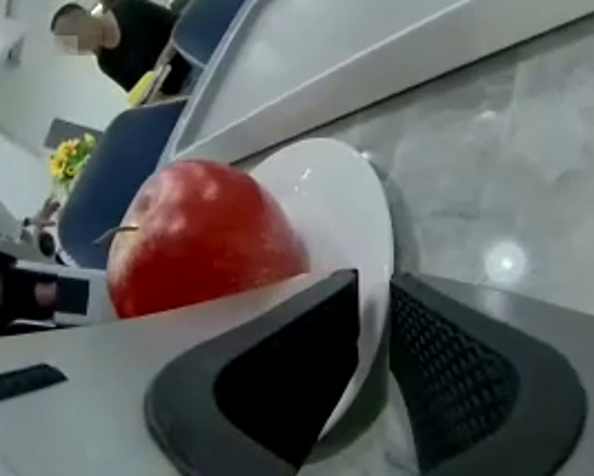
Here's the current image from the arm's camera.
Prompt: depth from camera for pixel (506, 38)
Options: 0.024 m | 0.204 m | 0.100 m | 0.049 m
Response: 0.100 m

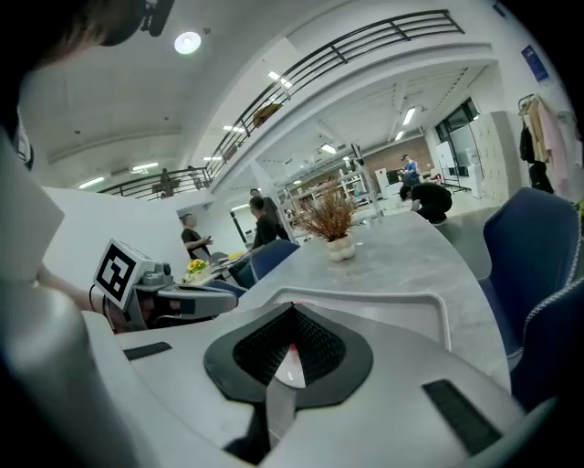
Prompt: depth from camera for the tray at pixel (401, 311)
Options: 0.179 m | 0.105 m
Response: 0.179 m

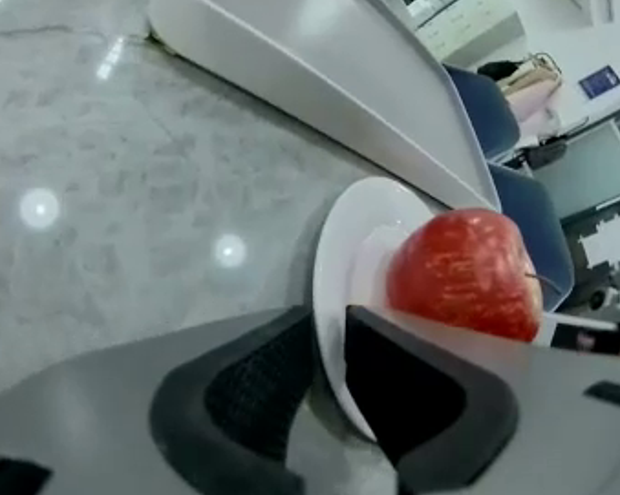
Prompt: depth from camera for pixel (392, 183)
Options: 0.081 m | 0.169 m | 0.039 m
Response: 0.169 m

